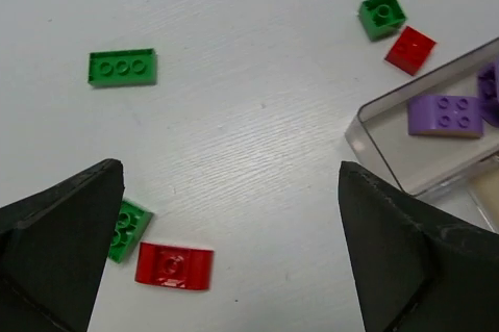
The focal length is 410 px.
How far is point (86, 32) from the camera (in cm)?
41.6
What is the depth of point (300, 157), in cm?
36.7
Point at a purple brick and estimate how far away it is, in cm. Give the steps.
Location: (434, 115)
Opposite edges: (445, 135), (446, 95)
Size in the image = √((446 - 445)² + (135 - 95)²) = 40 px
Physical size ≈ 3.4 cm
Distance = focal length · physical size / size in the image = 410 · 3.4 / 40 = 34.9 cm
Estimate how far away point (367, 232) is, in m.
0.112
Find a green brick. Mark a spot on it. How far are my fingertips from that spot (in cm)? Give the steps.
Where the fingertips would meet: at (228, 170), depth ≈ 14.9 cm
Green brick: at (129, 68), depth ≈ 39.2 cm
Ahead = object depth - fingertip depth = 39.2 - 14.9 = 24.3 cm
Right of the fingertips ≈ -10.4 cm
Down from the fingertips ≈ -7.1 cm
Distance = √(ahead² + right² + down²) = √(24.3² + (-10.4)² + (-7.1)²) = 27.4 cm
